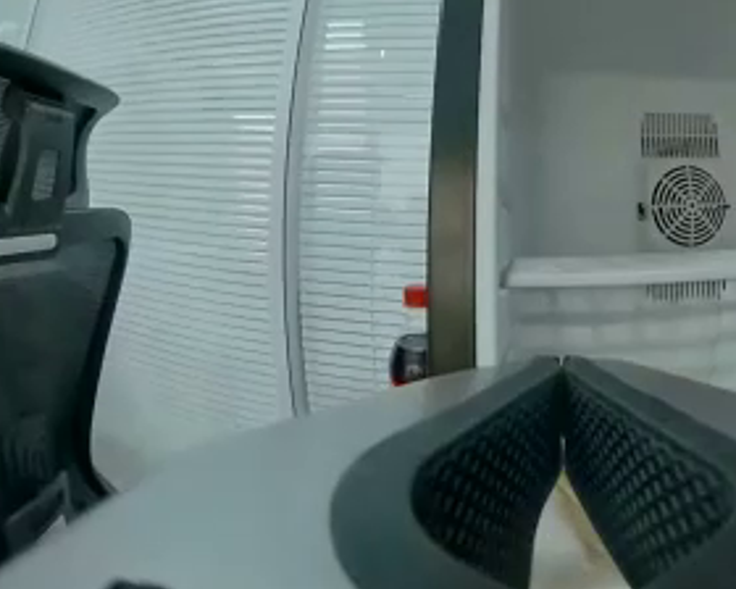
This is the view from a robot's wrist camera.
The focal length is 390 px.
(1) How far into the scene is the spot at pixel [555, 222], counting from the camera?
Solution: approx. 337 mm
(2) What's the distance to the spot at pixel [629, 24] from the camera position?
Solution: approx. 201 mm
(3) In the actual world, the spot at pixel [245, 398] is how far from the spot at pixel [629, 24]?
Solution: approx. 898 mm
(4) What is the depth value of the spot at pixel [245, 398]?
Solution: approx. 880 mm
